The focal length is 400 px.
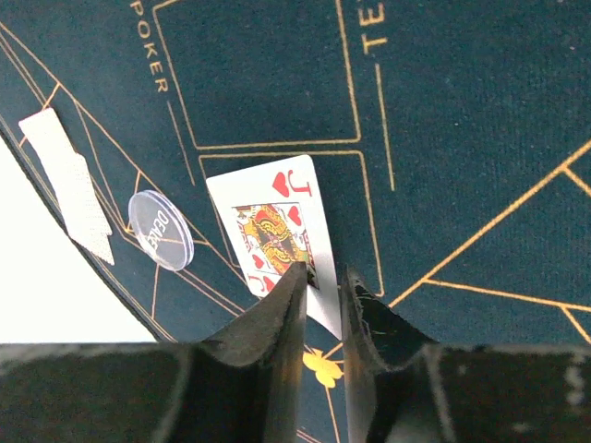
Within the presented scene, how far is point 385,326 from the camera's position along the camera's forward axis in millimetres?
101

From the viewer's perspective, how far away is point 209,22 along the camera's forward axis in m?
0.152

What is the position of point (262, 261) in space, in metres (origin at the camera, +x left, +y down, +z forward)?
(0.015, 0.019, 0.194)

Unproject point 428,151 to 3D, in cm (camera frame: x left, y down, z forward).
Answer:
(-4.1, -2.2, 12.0)

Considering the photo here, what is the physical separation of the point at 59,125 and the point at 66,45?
0.199 ft

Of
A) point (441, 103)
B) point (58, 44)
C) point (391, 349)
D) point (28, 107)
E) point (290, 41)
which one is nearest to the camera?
point (391, 349)

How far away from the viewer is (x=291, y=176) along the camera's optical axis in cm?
15.9

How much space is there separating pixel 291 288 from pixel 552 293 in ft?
0.265

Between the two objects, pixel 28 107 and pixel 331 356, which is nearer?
pixel 331 356

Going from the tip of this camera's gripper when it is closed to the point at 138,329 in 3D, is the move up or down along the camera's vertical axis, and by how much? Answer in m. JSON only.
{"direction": "down", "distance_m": 0.075}

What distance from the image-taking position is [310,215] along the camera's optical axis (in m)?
0.161

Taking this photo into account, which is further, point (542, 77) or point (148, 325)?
point (148, 325)

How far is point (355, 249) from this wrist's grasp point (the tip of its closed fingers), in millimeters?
16

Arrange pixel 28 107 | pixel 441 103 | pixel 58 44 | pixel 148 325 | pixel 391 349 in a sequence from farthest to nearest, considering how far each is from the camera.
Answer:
pixel 148 325 → pixel 28 107 → pixel 58 44 → pixel 441 103 → pixel 391 349

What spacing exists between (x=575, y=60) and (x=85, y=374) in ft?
0.365

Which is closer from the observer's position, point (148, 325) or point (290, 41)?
point (290, 41)

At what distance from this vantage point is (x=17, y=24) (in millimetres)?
242

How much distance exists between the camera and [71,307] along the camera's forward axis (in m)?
0.441

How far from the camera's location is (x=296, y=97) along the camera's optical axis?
14.2 cm

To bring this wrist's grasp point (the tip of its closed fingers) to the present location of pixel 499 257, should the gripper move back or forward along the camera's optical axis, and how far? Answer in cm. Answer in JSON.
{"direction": "back", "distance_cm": 3.0}

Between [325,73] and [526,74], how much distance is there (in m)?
0.061

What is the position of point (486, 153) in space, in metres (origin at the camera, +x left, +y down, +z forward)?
(-0.054, -0.019, 0.109)

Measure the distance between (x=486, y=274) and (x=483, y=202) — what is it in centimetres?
2.5

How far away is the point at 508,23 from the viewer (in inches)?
3.65

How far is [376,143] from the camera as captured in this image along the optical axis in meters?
0.130

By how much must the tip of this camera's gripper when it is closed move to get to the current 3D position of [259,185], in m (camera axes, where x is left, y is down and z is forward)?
(0.025, -0.033, 0.024)

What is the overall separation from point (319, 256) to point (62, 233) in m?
0.282
